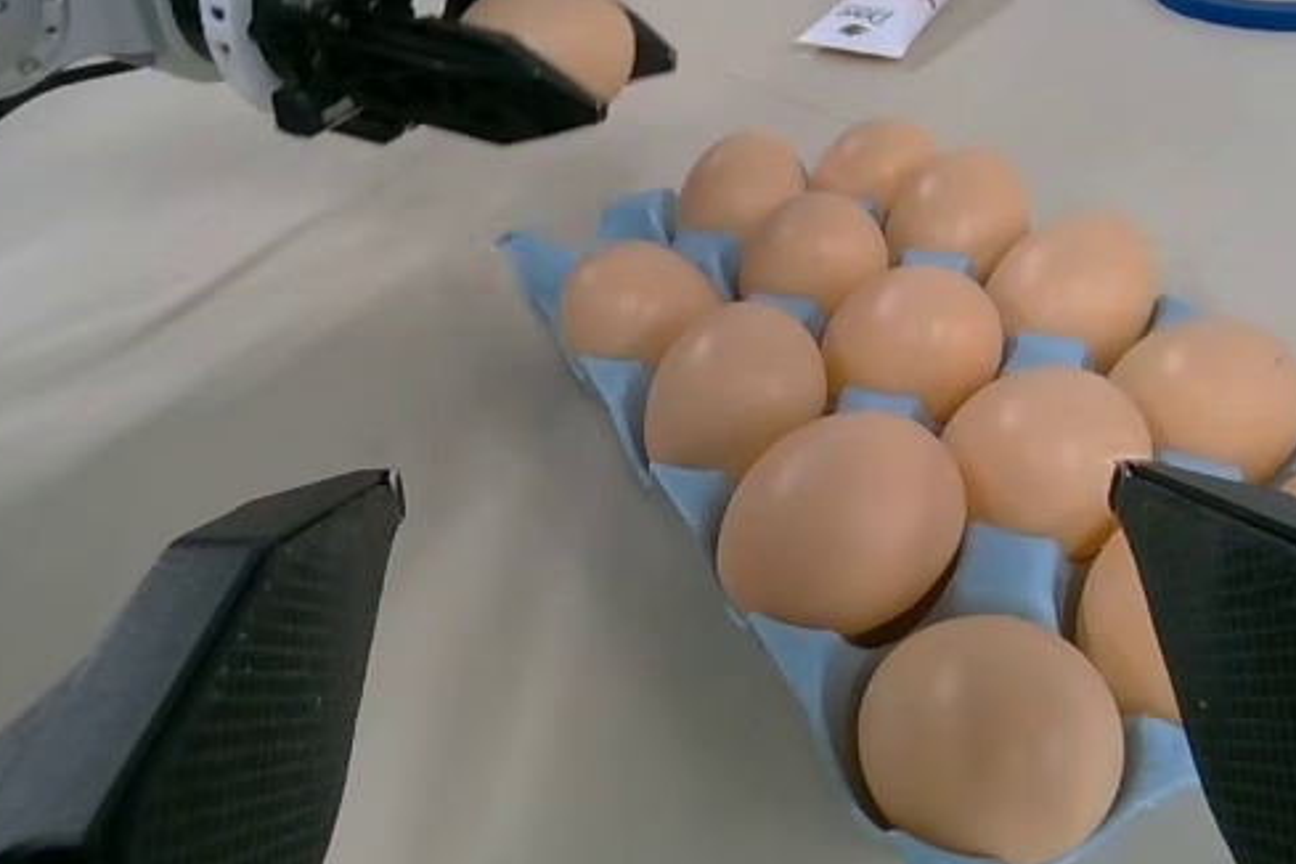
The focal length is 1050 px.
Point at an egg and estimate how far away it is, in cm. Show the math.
Pixel: (992, 732)
Edges: (863, 702), (1121, 772)
Apparent size = sqrt((1121 - 863)^2 + (772 - 702)^2) = 267 px
True size: about 4.1 cm
Depth = focal length * true size / apparent size = 1050 * 4.1 / 267 = 16.1 cm
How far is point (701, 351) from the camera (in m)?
0.24
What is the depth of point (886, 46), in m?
0.52
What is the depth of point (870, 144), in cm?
33.3
